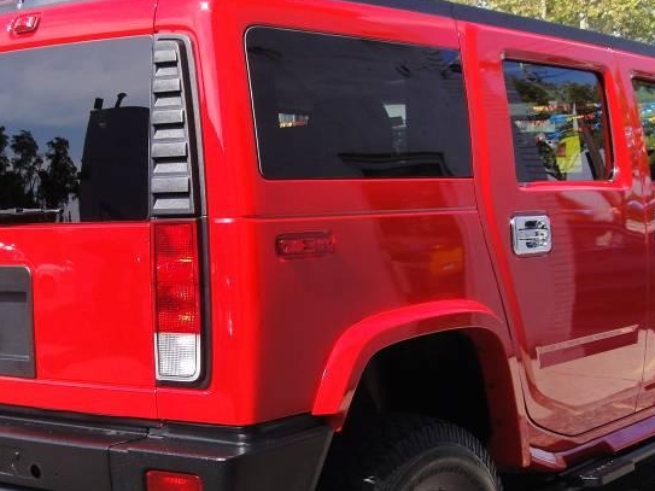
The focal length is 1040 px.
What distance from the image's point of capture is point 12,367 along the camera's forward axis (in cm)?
272

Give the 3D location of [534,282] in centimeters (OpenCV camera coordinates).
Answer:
(66, 12, 336)

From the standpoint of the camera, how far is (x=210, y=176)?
2.43m

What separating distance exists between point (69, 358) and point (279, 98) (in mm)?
853

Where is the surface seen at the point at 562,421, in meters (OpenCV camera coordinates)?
(0.81, 0.61, 3.59)

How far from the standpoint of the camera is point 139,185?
2.53 metres

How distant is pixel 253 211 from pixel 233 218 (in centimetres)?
5

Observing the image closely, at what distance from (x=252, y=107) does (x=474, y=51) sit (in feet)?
3.51

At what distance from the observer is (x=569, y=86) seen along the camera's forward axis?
3834 millimetres

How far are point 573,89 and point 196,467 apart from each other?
2215 millimetres

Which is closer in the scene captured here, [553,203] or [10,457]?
[10,457]

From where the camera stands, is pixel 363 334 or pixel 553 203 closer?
pixel 363 334

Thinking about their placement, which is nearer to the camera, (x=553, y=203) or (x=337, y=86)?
(x=337, y=86)

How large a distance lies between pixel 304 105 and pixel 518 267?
1000 mm

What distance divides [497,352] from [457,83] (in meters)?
0.83

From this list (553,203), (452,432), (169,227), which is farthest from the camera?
(553,203)

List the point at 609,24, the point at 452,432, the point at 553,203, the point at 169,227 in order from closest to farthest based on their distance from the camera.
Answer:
the point at 169,227, the point at 452,432, the point at 553,203, the point at 609,24

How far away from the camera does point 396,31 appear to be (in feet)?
9.86

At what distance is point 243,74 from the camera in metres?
2.50

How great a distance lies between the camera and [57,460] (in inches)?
98.6

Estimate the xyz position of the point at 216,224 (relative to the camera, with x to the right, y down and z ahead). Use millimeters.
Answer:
(-260, -48, 2420)

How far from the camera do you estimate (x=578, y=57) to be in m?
3.87

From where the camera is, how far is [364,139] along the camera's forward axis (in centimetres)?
283
